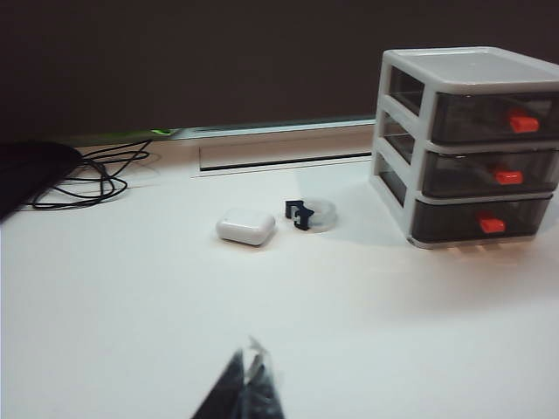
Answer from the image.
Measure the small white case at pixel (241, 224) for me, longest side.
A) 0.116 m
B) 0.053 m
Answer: B)
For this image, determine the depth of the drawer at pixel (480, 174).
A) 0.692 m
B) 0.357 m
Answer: B)
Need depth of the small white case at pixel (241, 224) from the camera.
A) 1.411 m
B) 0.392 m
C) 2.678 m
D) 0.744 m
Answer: B)
